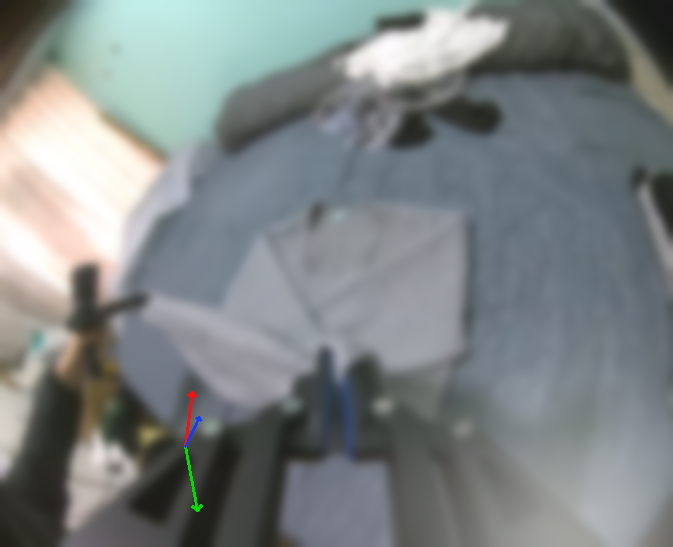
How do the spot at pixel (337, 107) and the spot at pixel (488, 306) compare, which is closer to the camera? The spot at pixel (488, 306).
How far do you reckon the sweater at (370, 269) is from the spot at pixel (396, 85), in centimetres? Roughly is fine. About 49cm.
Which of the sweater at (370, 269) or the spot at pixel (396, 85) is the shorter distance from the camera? The sweater at (370, 269).
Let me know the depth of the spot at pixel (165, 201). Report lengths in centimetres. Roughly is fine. About 115cm.
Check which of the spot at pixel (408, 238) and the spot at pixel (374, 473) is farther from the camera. The spot at pixel (408, 238).
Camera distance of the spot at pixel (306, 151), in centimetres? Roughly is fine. About 71cm.
